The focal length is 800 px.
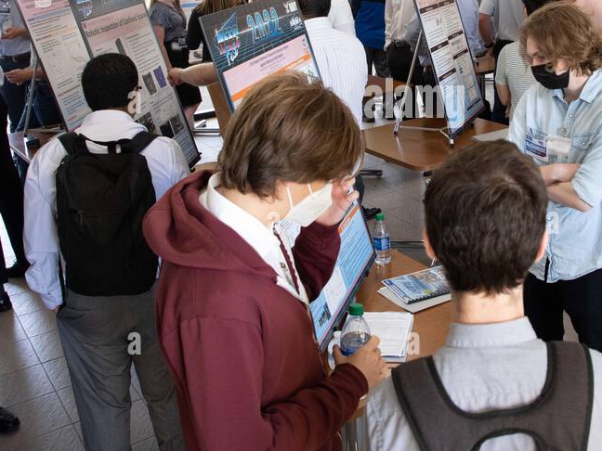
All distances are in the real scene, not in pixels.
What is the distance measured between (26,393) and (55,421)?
1.13 ft

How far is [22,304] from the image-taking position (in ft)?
16.7

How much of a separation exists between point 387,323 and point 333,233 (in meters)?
0.47

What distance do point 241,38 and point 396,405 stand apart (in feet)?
6.02

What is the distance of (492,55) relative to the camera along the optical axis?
654cm

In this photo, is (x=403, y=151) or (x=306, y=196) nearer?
(x=306, y=196)

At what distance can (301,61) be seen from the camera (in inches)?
122

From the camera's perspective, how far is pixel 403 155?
4.46 meters

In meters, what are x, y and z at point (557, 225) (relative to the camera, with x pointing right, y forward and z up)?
(0.89, 2.70, -0.01)

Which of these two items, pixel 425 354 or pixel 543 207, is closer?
pixel 543 207

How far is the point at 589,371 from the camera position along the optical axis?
1167 mm

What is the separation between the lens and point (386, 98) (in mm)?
6808

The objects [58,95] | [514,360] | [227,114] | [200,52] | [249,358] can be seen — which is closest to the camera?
[514,360]

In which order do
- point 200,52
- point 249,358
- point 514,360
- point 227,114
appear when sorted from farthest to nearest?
point 200,52
point 227,114
point 249,358
point 514,360

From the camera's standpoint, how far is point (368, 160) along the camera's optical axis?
7.38 metres

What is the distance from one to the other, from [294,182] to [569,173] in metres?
1.36

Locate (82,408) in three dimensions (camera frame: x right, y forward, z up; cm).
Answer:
(-74, 296, -62)

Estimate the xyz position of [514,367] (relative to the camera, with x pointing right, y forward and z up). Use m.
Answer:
(0.32, 1.17, -0.21)

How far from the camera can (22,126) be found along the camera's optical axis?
17.4 ft

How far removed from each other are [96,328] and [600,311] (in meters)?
1.73

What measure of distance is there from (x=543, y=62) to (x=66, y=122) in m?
2.43

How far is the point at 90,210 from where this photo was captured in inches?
104

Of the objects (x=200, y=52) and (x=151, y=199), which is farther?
(x=200, y=52)
